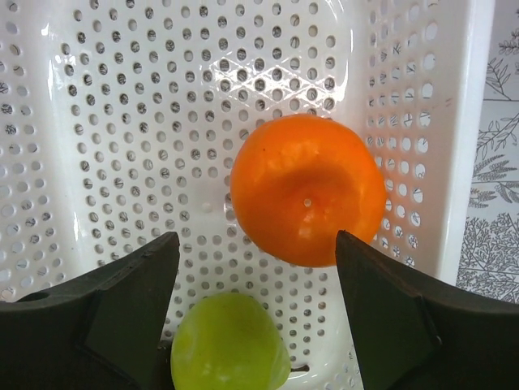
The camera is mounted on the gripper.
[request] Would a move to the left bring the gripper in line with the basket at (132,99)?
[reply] Yes.
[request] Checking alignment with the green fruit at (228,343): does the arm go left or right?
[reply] Left, as far as I can tell.
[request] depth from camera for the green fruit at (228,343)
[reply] About 18.1 centimeters from the camera.
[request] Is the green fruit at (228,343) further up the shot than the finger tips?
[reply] No.
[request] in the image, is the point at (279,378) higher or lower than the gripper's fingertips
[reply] The point at (279,378) is lower in the image.
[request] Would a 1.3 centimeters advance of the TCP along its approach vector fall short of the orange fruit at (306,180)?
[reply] Yes.
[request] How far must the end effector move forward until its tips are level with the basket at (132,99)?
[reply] The basket at (132,99): 9.3 centimeters.
